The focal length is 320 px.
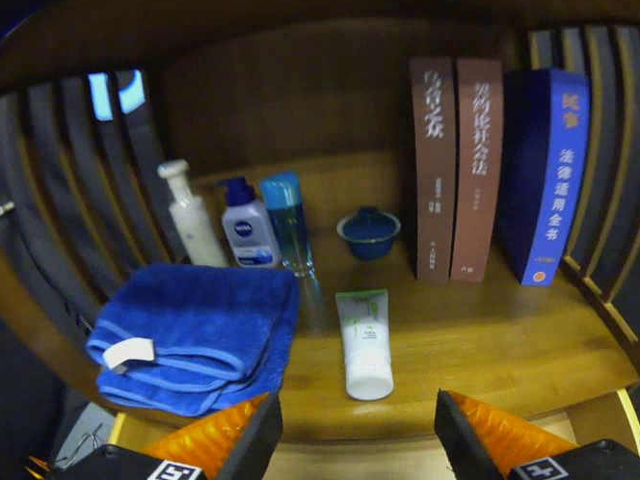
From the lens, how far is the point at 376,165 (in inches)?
16.49

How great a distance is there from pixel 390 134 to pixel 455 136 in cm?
16.9

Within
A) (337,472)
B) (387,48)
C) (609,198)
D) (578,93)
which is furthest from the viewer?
(387,48)

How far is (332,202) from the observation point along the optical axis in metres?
0.459

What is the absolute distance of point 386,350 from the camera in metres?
0.226

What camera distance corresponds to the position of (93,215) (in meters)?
0.270

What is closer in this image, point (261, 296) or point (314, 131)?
point (261, 296)

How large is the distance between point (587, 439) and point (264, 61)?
0.635m

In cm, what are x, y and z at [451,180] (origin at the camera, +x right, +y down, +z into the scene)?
(11.3, -6.3, 25.7)

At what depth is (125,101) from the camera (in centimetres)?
33.3

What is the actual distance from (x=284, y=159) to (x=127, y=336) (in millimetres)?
320

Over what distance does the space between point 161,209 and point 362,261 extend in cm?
28.4

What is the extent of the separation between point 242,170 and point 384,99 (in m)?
0.223

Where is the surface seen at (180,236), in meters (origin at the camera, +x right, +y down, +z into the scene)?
(-0.166, -0.009, 0.351)

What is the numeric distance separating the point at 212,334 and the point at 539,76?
373mm

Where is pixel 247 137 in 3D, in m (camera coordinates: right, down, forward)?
(-0.104, -0.165, 0.412)

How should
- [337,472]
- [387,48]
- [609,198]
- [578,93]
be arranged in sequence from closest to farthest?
[578,93] → [609,198] → [337,472] → [387,48]

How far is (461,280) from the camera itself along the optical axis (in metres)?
0.320

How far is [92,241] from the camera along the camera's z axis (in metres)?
0.270

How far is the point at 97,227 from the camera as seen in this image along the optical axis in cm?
27.6

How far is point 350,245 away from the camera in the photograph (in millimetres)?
364

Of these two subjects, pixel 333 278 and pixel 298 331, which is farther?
pixel 333 278

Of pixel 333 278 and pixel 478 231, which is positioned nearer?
pixel 478 231
